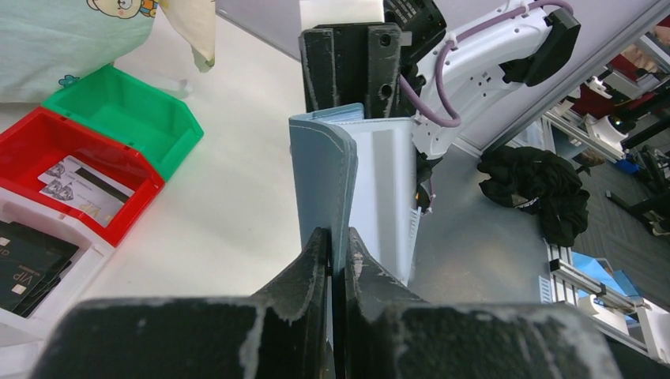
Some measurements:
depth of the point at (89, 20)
421 mm.
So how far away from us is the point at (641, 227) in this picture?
2904 mm.
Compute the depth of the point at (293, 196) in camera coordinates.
642 mm.
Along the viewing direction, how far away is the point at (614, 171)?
3301 mm.
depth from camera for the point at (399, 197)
191 mm.
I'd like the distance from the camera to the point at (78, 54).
449 mm.
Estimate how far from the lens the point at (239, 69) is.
754 mm.
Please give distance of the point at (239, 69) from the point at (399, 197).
675 mm.
